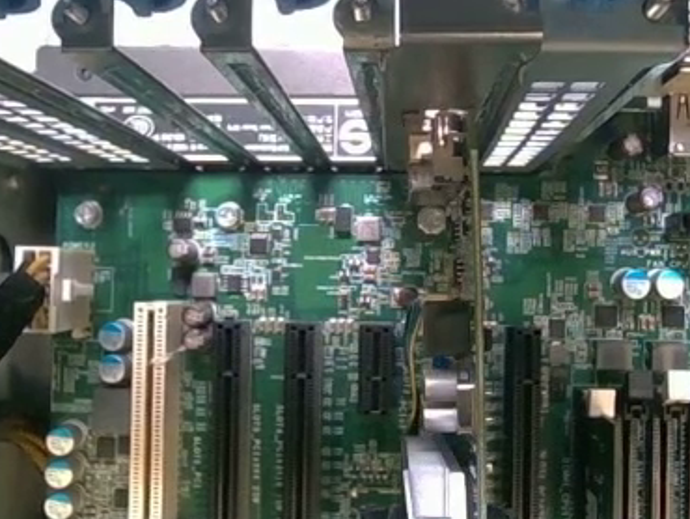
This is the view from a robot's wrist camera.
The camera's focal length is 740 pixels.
How far apart, point to point, are the motherboard located at <303, 266> and pixel <109, 30> (cm)? -> 11.5
I'd like the distance from the camera to the motherboard located at <303, 266>. (in cm) -> 21.3
what is distance of pixel <344, 363> to the camera
(in cm) -> 21.1
